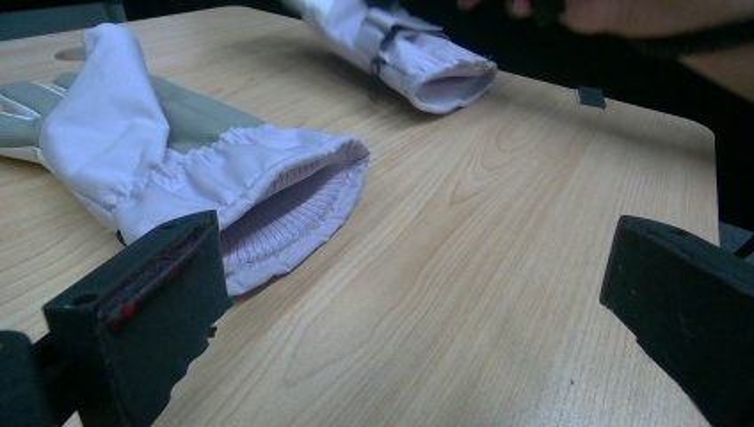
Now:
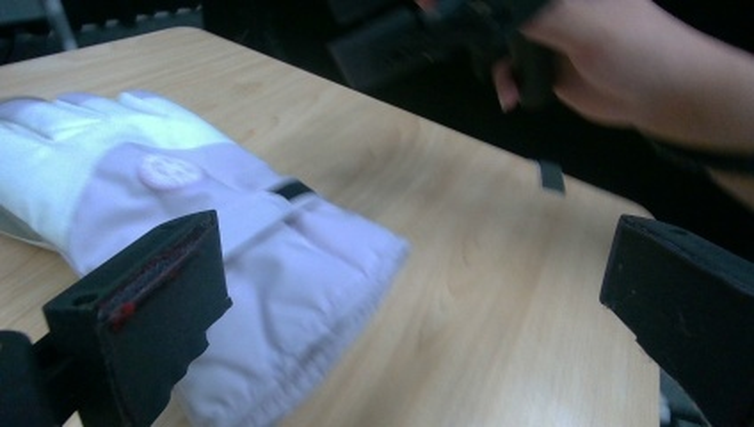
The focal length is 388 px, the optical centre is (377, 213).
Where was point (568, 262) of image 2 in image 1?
[609, 154]
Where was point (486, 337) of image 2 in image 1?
[521, 199]
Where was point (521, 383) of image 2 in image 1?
[560, 233]
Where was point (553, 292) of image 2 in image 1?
[594, 174]
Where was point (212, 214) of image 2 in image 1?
on the gripper
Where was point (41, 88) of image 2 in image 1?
hidden
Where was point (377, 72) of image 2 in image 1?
moved
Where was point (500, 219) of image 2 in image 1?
[536, 123]
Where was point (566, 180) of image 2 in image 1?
[607, 101]
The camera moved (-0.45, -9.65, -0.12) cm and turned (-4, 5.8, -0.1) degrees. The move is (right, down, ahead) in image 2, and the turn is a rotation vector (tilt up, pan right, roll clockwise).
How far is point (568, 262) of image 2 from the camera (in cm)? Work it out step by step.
In image 1: (609, 154)
Lens distortion: small
With the camera's turn undone = (609, 154) rotated by (4, -5.8, 0.1) degrees = (561, 130)
Disparity in y = 130 − 262 = -132 px
Pixels from centre = 130 − 213 = -83 px
Depth = (focal length × move down − pixels from centre × move ahead) ÷ disparity = (388 × (-9.65) − (-83) × (-0.12)) ÷ (-132) = (-3744.2 − 9.96) ÷ (-132) = -3754.16 ÷ (-132) = 28.4 cm
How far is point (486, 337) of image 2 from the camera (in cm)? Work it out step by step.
In image 1: (521, 199)
Lens distortion: small
With the camera's turn undone = (521, 199) rotated by (4, -5.8, 0.1) degrees = (478, 173)
Disparity in y = 173 − 337 = -164 px
Pixels from centre = 173 − 213 = -40 px
Depth = (focal length × move down − pixels from centre × move ahead) ÷ disparity = (388 × (-9.65) − (-40) × (-0.12)) ÷ (-164) = (-3744.2 − 4.8) ÷ (-164) = -3749 ÷ (-164) = 22.9 cm
